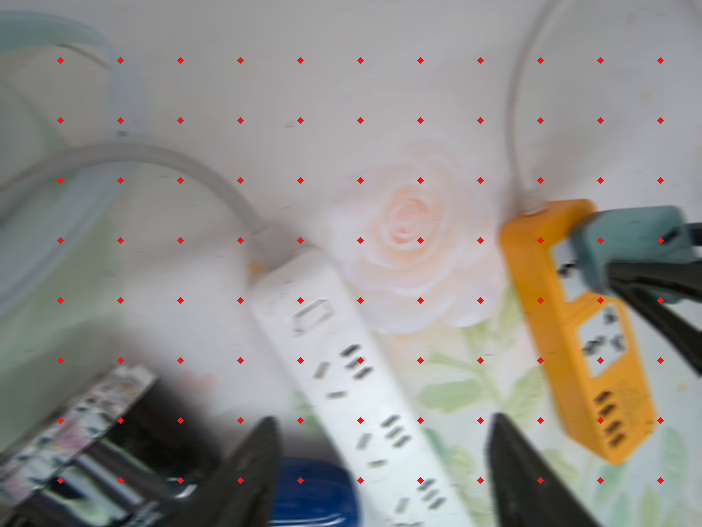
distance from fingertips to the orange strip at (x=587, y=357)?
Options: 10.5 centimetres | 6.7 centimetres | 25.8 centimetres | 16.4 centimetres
16.4 centimetres
